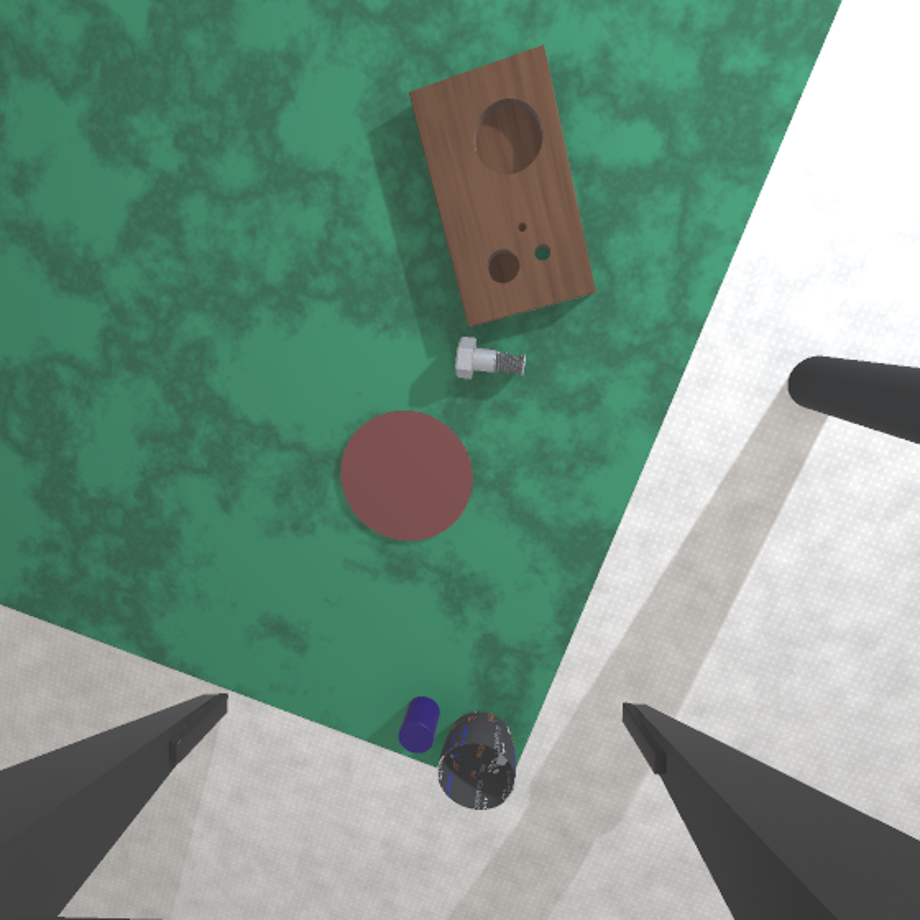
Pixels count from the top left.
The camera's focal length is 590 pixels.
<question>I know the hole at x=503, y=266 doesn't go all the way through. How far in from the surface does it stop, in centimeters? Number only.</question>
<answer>1.8</answer>
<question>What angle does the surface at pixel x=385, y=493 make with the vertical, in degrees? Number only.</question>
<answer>90</answer>
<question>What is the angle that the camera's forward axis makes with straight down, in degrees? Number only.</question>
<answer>15</answer>
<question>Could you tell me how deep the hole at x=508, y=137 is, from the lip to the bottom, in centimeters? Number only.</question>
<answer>1.2</answer>
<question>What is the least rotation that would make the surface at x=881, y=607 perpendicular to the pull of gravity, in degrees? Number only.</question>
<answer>0</answer>
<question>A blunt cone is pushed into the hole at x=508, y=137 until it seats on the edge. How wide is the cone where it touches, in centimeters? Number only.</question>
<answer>4.4</answer>
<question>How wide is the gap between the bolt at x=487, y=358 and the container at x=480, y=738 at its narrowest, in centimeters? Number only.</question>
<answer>27.5</answer>
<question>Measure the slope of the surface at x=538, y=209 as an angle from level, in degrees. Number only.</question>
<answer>0</answer>
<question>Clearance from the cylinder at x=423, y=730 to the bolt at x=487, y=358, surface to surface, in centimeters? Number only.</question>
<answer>27.1</answer>
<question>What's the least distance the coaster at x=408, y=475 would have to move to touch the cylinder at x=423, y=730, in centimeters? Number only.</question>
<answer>14.1</answer>
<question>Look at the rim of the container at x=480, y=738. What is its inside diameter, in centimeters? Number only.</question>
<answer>5.9</answer>
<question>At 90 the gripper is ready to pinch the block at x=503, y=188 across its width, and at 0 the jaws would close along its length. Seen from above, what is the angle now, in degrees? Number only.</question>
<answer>74</answer>
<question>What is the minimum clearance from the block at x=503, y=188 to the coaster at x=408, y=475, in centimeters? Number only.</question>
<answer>7.2</answer>
